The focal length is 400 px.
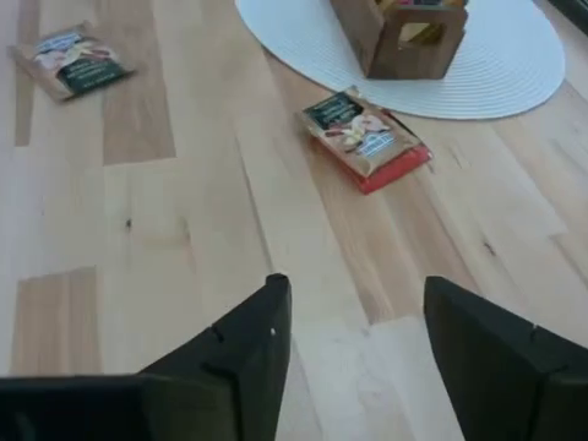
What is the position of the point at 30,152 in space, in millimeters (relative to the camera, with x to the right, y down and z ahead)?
(-170, -44, 267)

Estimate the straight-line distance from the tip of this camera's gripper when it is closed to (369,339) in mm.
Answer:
121

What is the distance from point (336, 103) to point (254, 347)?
0.27 meters

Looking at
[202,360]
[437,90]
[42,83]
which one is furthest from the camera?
[437,90]

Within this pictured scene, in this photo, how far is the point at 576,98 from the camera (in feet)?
1.24

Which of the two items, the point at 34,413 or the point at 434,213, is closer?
the point at 34,413

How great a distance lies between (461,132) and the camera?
1.070 feet

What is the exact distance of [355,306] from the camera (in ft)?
0.75

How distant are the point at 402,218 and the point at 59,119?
24.7cm

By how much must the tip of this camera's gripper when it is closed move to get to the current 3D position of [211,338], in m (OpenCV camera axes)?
(-0.032, 0.002, -0.037)

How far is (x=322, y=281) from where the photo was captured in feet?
0.77

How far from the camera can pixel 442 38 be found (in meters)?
0.33

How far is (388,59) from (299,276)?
0.702ft

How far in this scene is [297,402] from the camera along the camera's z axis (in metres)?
0.20

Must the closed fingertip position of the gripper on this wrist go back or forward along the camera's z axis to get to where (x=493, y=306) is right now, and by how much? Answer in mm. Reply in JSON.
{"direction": "back", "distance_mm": 27}

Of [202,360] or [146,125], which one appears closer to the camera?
[202,360]

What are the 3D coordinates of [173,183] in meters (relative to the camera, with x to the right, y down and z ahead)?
(-0.078, -0.024, 0.265)

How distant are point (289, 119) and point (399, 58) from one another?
11.5 centimetres

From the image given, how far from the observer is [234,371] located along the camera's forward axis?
6.0cm

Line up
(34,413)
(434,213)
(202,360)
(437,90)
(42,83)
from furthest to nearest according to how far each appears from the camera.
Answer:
(437,90)
(42,83)
(434,213)
(202,360)
(34,413)

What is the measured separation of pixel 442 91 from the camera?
353mm

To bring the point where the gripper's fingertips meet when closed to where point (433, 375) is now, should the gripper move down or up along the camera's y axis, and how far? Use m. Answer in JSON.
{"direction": "down", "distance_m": 0.065}

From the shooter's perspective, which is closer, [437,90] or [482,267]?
[482,267]

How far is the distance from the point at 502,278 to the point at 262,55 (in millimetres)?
268

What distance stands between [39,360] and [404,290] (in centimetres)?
19.4

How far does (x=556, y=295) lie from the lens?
0.24 m

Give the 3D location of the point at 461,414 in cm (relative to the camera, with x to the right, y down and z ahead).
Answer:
(3.6, 4.2, 8.3)
